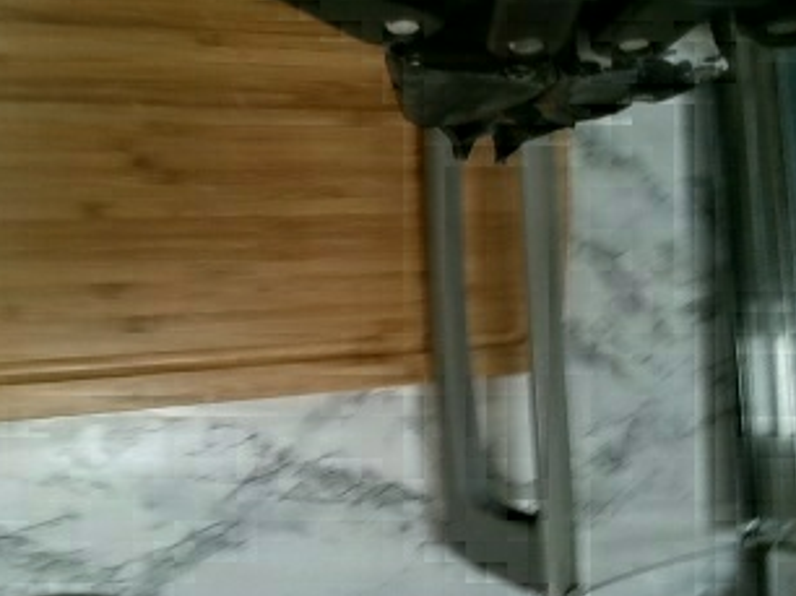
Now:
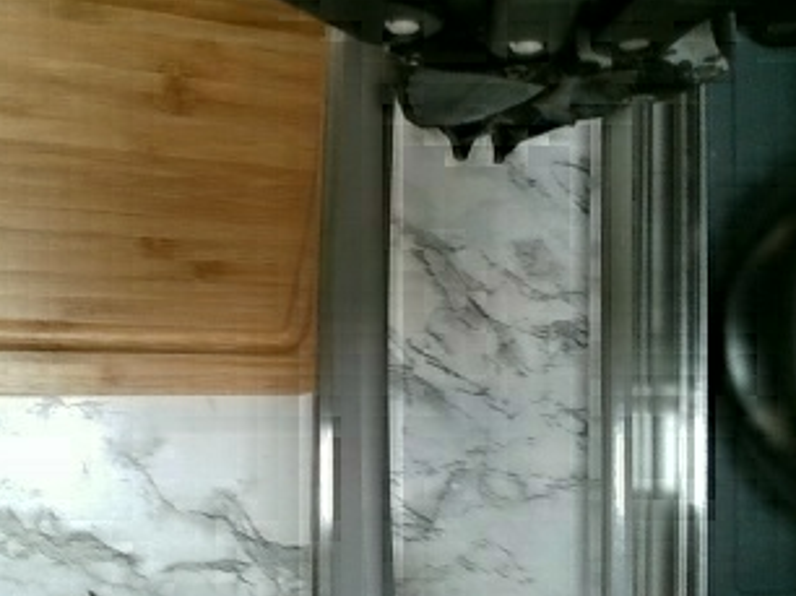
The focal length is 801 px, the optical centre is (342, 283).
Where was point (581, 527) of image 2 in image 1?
[722, 451]
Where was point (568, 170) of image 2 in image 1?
[693, 186]
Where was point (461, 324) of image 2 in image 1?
[627, 310]
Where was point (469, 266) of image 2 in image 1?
[629, 266]
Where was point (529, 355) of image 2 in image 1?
[676, 328]
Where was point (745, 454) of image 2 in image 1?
out of view
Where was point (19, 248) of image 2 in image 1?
[345, 287]
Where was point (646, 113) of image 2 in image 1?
[753, 143]
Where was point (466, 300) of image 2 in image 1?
[629, 292]
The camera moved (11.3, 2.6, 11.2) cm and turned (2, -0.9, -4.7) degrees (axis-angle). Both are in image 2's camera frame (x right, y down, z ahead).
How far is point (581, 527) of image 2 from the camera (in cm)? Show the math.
Match in image 1: (722, 451)
Lens distortion: small
With the camera's turn undone = (722, 451) rotated by (-2, 0.9, 4.7) degrees = (724, 513)
Disparity in x = 724 - 581 = 143 px
Pixels from centre = 724 - 342 = 382 px
Depth = (focal length * move right - pixels from centre * move ahead) / disparity = (801 * 11.3 - 382 * 11.2) / 143 = (9051.3 - 4278.4) / 143 = 4772.9 / 143 = 33.4 cm
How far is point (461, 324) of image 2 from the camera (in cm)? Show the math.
Match in image 1: (627, 310)
Lens distortion: small
With the camera's turn undone = (627, 310) rotated by (-2, 0.9, 4.7) degrees = (638, 362)
Disparity in x = 638 - 461 = 177 px
Pixels from centre = 638 - 342 = 296 px
Depth = (focal length * move right - pixels from centre * move ahead) / disparity = (801 * 11.3 - 296 * 11.2) / 177 = (9051.3 - 3315.2) / 177 = 5736.1 / 177 = 32.4 cm
